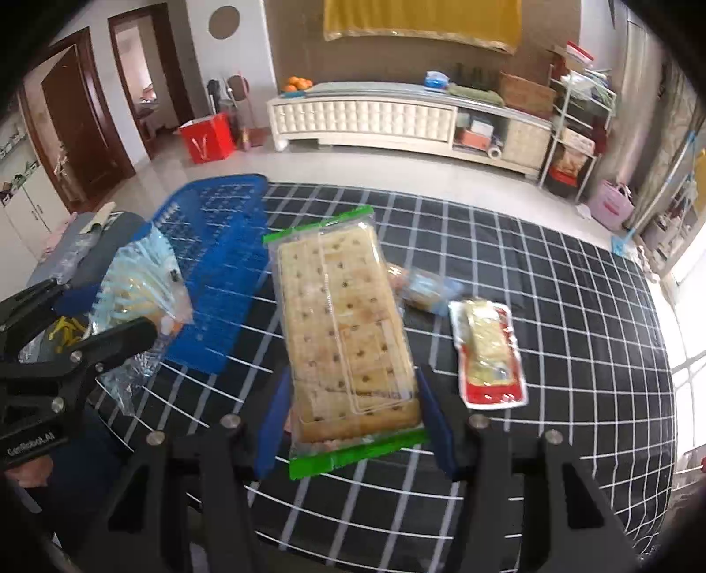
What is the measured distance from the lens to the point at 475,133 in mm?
1219

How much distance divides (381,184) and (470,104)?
2.312 feet

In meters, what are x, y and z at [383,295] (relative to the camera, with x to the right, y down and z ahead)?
(0.013, -0.001, 0.122)

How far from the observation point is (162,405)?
0.271 metres

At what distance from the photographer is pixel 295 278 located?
0.427 feet

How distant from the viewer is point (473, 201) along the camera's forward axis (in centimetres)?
118.2

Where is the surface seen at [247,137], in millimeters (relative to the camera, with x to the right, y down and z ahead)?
(-807, -1216, 1667)

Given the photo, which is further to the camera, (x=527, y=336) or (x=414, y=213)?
(x=414, y=213)

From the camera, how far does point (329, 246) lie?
13.7cm

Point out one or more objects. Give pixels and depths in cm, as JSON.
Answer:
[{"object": "checked cloth", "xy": [552, 309], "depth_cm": 32.5}, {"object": "cracker pack", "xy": [342, 335], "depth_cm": 11.5}]

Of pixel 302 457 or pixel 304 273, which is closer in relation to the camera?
pixel 302 457

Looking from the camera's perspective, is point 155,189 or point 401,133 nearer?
point 401,133

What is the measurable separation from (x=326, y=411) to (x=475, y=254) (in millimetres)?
371

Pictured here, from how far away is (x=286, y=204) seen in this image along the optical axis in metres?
0.487

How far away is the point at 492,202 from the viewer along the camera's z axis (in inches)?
46.29

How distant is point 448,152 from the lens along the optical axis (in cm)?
136.0

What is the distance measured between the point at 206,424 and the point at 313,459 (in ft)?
0.795

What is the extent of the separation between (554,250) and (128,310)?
570mm
